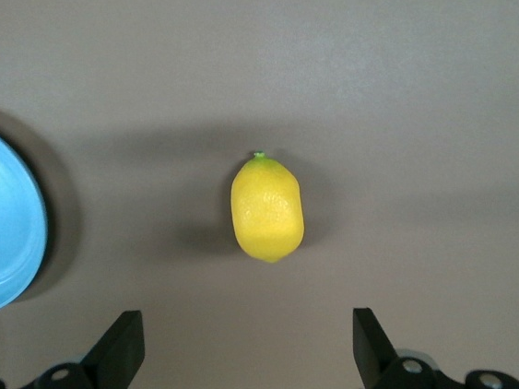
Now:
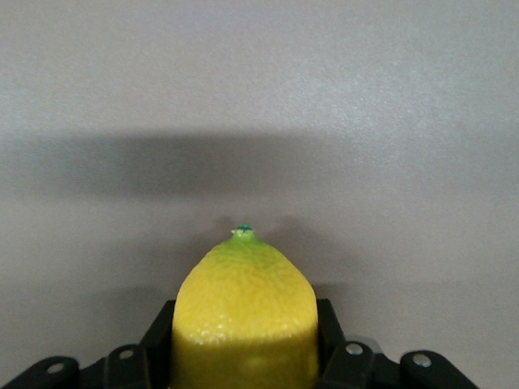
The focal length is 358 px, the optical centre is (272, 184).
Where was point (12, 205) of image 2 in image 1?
[136, 153]
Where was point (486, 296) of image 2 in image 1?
[390, 179]
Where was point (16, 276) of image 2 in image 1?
[141, 191]
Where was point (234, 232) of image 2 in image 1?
[255, 154]
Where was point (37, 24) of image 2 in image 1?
[142, 57]
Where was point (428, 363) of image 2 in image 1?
on the gripper
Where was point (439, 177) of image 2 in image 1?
[358, 118]
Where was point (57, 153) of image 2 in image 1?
[158, 123]
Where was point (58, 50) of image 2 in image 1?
[154, 69]
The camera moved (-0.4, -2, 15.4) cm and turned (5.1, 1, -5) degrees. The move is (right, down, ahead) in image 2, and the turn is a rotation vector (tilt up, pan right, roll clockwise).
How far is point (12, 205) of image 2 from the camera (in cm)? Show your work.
In image 1: (136, 153)
Lens distortion: small
Corrected for the turn = (136, 153) rotated by (-5.1, -1, 5) degrees = (131, 173)
Disparity in x = 131 - 12 = 119 px
Pixels from centre = 131 - 272 = -141 px
Depth = (focal length * move right - pixels from centre * move ahead) / disparity = (358 * (-0.4) - (-141) * 15.4) / 119 = (-143.2 - (-2171.4)) / 119 = 2028.2 / 119 = 17.0 cm
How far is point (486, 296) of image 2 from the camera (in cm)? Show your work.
In image 1: (390, 179)
Lens distortion: small
Corrected for the turn = (390, 179) rotated by (-5.1, -1, 5) degrees = (382, 221)
Disparity in x = 382 - 486 = -104 px
Pixels from centre = 382 - 272 = 110 px
Depth = (focal length * move right - pixels from centre * move ahead) / disparity = (358 * (-0.4) - 110 * 15.4) / (-104) = (-143.2 - 1694) / (-104) = -1837.2 / (-104) = 17.7 cm
